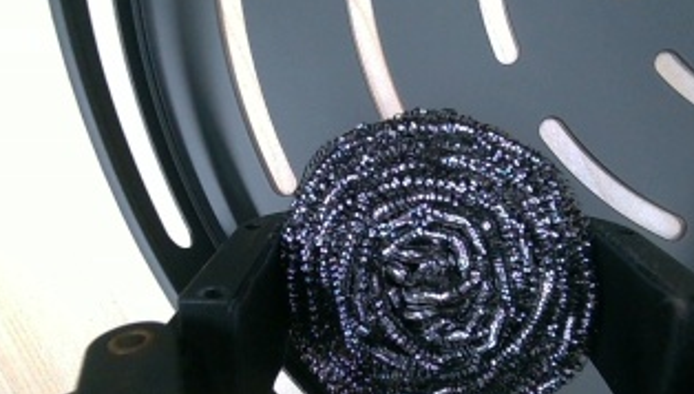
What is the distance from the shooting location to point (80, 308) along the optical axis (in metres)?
0.168

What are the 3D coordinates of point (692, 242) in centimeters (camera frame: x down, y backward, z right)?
(1.4, -14.4, 11.0)

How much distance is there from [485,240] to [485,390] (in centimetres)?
2.7

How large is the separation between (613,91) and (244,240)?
0.405ft

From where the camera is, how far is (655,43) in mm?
143

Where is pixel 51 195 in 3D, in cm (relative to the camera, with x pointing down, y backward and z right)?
(0.0, -16.7, -9.8)

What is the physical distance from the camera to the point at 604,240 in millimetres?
82

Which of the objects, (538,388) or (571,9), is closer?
(538,388)

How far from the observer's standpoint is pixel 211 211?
0.158m

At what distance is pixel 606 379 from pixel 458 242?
3.6cm

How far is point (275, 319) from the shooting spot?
8.4 centimetres

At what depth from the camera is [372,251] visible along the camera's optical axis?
81 millimetres

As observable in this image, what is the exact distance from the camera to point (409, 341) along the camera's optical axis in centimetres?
8.1

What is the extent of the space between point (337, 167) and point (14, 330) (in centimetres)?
15.1

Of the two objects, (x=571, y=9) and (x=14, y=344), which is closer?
(x=571, y=9)

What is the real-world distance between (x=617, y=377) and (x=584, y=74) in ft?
0.334

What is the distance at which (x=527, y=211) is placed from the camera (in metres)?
0.079

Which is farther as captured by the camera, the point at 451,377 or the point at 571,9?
the point at 571,9

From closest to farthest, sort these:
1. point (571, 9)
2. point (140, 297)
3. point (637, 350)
point (637, 350)
point (571, 9)
point (140, 297)

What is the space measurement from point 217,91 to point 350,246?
0.096 meters

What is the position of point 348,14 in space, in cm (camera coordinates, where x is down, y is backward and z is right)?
(-5.7, -15.3, 0.1)

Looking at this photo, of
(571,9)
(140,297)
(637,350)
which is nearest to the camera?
(637,350)

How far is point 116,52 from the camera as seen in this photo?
16.2 cm
